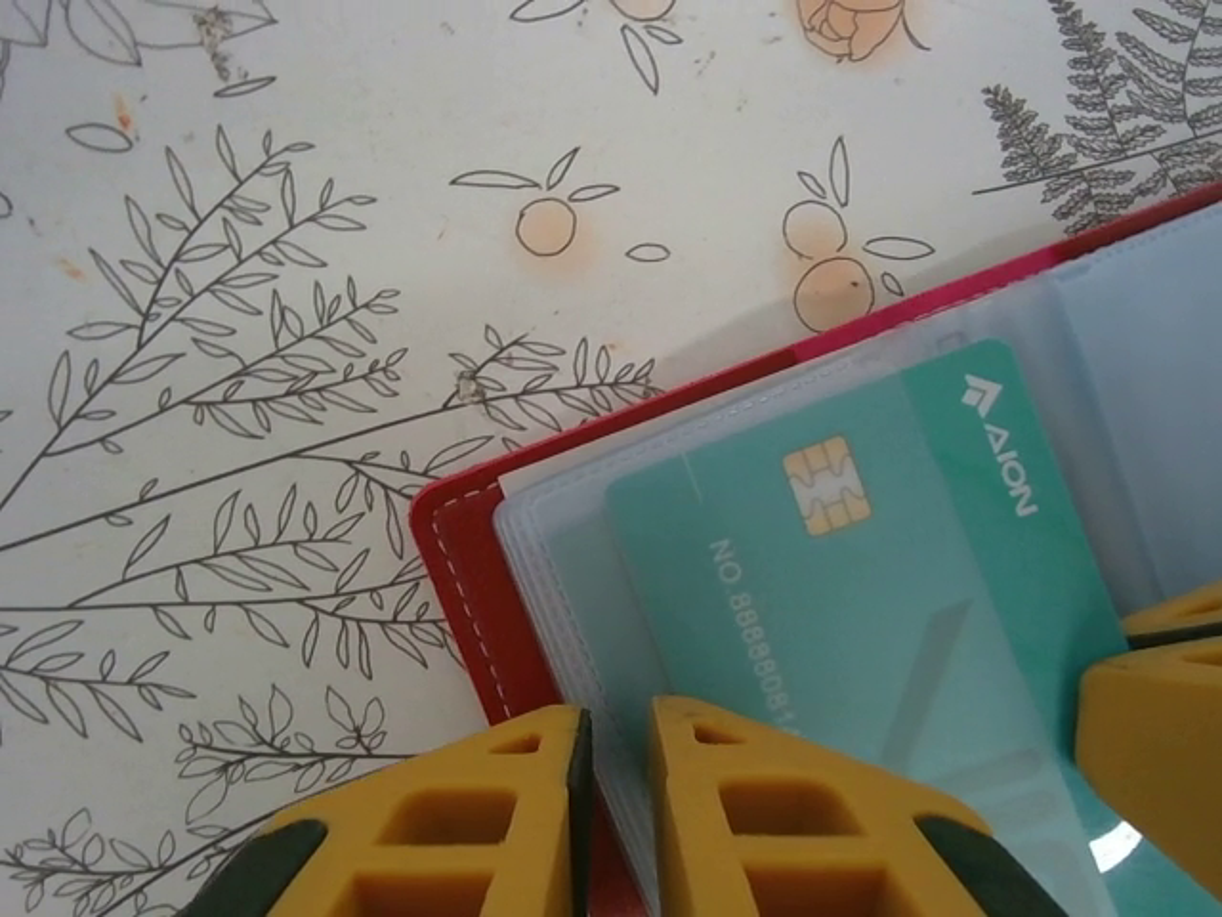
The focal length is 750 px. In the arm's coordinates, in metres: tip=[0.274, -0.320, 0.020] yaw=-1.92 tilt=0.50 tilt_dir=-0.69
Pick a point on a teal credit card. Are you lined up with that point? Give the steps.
Teal credit card: at (863, 572)
Spot straight below the gripper: (615, 732)
Offset right in the image ≈ 0.032 m
Offset up in the image ≈ 0.020 m
Image right, in the arm's axes = (cos(yaw), sin(yaw)) = (cos(-1.92), sin(-1.92)) = (-0.342, -0.940)
Image up, in the arm's axes = (-sin(yaw), cos(yaw)) = (0.940, -0.342)
Move = offset right · image right + offset up · image up = 0.032 · (-0.342, -0.940) + 0.020 · (0.940, -0.342) = (0.008, -0.037) m
Goal = tip + move = (0.274, -0.320) + (0.008, -0.037) = (0.282, -0.357) m
Length of the move = √(0.008² + (-0.037)²) = 0.038 m
Lined up (within 0.02 m)? 0.038 ≥ 0.02, so no
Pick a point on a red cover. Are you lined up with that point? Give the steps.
Red cover: at (451, 511)
Spot straight below the gripper: (615, 732)
Offset right in the image ≈ -0.020 m
Offset up in the image ≈ 0.029 m
Image right, in the arm's axes = (cos(yaw), sin(yaw)) = (cos(-1.92), sin(-1.92)) = (-0.342, -0.940)
Image up, in the arm's axes = (-sin(yaw), cos(yaw)) = (0.940, -0.342)
Move = offset right · image right + offset up · image up = -0.020 · (-0.342, -0.940) + 0.029 · (0.940, -0.342) = (0.034, 0.009) m
Goal = tip + move = (0.274, -0.320) + (0.034, 0.009) = (0.308, -0.311) m
Length of the move = √(0.034² + 0.009²) = 0.035 m
Lined up (within 0.02 m)? 0.035 ≥ 0.02, so no
